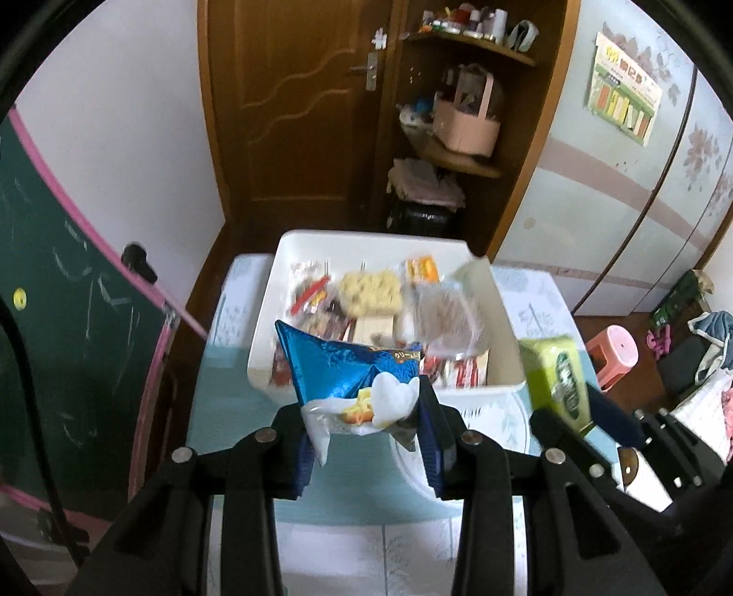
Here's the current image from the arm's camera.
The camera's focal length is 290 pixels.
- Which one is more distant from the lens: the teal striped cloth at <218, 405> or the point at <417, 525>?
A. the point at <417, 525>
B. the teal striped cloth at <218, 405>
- B
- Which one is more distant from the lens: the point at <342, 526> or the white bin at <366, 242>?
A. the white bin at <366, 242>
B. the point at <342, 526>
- A
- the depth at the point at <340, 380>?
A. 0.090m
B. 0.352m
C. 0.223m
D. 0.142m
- A
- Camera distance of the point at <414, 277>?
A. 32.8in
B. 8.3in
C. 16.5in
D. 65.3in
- C
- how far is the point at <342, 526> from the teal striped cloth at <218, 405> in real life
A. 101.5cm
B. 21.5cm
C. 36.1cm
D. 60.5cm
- B
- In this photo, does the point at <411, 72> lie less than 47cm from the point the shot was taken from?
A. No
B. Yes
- A
